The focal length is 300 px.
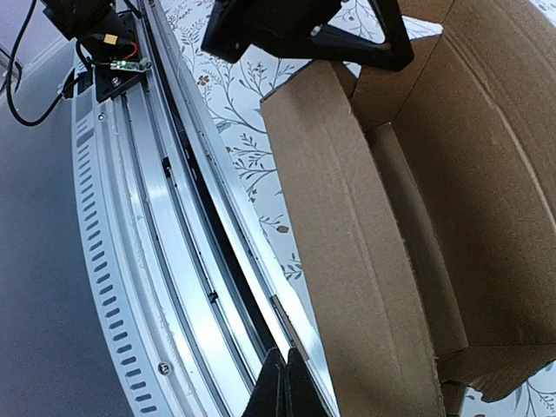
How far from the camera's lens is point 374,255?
0.103m

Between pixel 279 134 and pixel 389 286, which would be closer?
pixel 389 286

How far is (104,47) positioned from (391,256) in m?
0.368

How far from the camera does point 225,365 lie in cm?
19.4

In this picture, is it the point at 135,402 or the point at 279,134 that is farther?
the point at 135,402

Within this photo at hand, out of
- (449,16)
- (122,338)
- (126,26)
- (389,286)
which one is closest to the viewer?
(389,286)

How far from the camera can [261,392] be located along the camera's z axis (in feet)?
0.216

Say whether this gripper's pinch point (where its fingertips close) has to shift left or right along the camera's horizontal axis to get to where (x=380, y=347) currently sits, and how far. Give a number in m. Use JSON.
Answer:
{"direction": "right", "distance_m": 0.035}

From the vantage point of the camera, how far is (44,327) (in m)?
0.224

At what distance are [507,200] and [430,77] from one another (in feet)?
0.278

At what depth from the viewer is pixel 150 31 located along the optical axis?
341 mm

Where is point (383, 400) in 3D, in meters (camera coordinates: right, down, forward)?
(0.038, 0.071, 0.088)

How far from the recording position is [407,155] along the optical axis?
19.8 cm

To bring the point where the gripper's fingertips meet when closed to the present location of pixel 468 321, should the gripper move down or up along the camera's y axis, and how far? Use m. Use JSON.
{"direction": "down", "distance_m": 0.020}

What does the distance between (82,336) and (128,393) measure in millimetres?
70

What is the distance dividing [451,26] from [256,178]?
0.176 meters

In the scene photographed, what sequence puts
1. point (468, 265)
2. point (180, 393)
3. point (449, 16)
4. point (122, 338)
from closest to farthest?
point (449, 16) → point (468, 265) → point (180, 393) → point (122, 338)

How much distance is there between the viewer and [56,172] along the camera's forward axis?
0.924 feet

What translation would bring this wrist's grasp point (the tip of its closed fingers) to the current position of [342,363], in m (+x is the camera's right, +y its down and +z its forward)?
(0.023, 0.008, 0.009)

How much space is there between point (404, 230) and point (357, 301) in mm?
104

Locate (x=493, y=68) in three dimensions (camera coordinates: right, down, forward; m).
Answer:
(0.100, -0.065, 0.103)

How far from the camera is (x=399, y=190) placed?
0.649ft

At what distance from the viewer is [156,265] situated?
226 mm

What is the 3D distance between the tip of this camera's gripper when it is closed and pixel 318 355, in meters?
0.110

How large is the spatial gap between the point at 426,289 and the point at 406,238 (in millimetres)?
37

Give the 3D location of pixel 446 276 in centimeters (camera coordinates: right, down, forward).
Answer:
(11.0, 4.6, 16.9)

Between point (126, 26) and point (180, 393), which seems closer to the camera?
point (180, 393)
